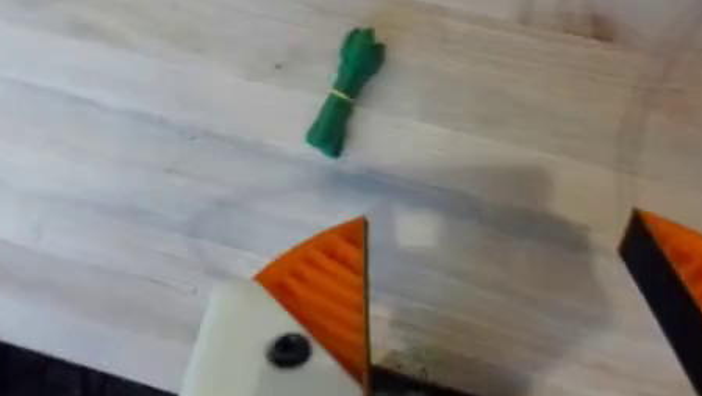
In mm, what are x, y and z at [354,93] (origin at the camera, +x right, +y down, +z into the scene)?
(3, -81, 441)

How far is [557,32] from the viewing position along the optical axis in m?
0.439

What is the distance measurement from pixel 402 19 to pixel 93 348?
0.374 m

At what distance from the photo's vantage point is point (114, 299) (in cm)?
48.0

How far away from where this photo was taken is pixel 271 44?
0.464 meters

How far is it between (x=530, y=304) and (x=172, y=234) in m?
0.295

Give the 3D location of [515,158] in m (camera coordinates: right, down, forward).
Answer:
(0.128, -0.030, 0.443)

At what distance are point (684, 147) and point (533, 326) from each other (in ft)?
0.579

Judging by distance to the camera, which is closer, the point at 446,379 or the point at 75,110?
the point at 446,379

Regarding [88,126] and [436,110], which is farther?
[88,126]

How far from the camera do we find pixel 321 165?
0.460m

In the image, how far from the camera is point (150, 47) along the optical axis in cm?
47.5

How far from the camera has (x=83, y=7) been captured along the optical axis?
481 millimetres

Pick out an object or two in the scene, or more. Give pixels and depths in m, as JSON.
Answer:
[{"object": "vegetable", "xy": [343, 93], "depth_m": 0.433}]

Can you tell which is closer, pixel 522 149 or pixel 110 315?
pixel 522 149

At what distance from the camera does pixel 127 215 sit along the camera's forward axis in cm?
47.8

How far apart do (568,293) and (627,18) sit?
21.5cm

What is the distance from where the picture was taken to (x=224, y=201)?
1.538 feet
